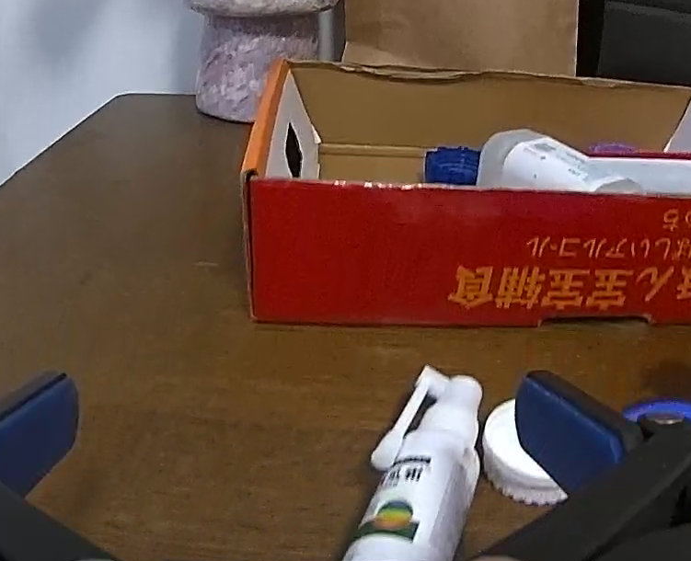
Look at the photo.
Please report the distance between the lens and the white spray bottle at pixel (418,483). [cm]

I'd say 19.0 cm.

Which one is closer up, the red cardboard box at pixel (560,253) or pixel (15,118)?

The red cardboard box at pixel (560,253) is closer to the camera.

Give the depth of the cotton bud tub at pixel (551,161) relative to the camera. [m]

Looks like 0.316 m.

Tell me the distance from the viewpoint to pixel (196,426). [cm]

It's about 24.7 cm away.

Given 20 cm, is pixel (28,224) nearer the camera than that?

no

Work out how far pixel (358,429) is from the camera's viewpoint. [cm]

Close to 25.1 cm.

